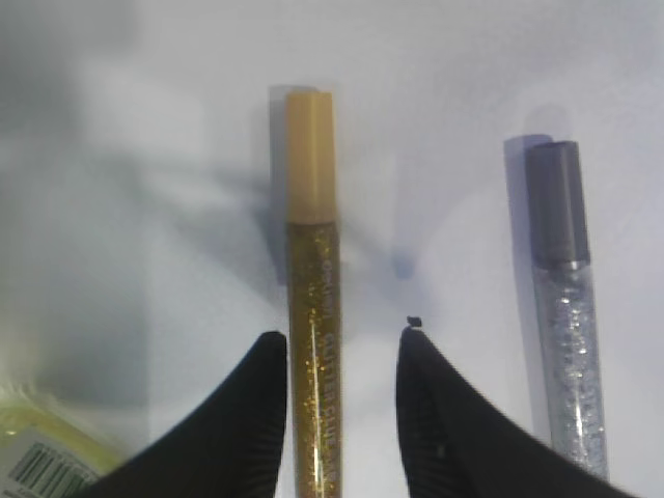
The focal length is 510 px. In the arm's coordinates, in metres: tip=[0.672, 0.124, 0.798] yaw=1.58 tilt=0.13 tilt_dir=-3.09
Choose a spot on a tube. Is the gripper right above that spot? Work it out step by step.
Tube: pixel (558, 233)
Spot straight below the gripper: (342, 335)
Gap right in the image ≈ 0.056 m
Gap up in the image ≈ 0.027 m
Image right, in the arm's axes = (cos(yaw), sin(yaw)) = (cos(1.58), sin(1.58)) = (-0.009, 1.000)
Image up, in the arm's axes = (-sin(yaw), cos(yaw)) = (-1.000, -0.009)
Move = gap right × image right + gap up × image up = 0.056 × (-0.009, 1.000) + 0.027 × (-1.000, -0.009) = (-0.028, 0.056) m
New position = tip + move = (0.672, 0.124) + (-0.028, 0.056) = (0.644, 0.180) m
Distance to move = √((-0.028)² + 0.056²) = 0.063 m
Lined up (within 0.02 m)? 0.063 ≥ 0.02, so no
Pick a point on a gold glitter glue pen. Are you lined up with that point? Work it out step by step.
Gold glitter glue pen: pixel (309, 119)
Spot straight below the gripper: (342, 335)
Gap right in the image ≈ -0.008 m
Gap up in the image ≈ 0.056 m
Image right, in the arm's axes = (cos(yaw), sin(yaw)) = (cos(1.58), sin(1.58)) = (-0.009, 1.000)
Image up, in the arm's axes = (-sin(yaw), cos(yaw)) = (-1.000, -0.009)
Move = gap right × image right + gap up × image up = -0.008 × (-0.009, 1.000) + 0.056 × (-1.000, -0.009) = (-0.056, -0.009) m
New position = tip + move = (0.672, 0.124) + (-0.056, -0.009) = (0.616, 0.115) m
Distance to move = √((-0.056)² + (-0.009)²) = 0.057 m
Lined up (within 0.02 m)? 0.057 ≥ 0.02, so no
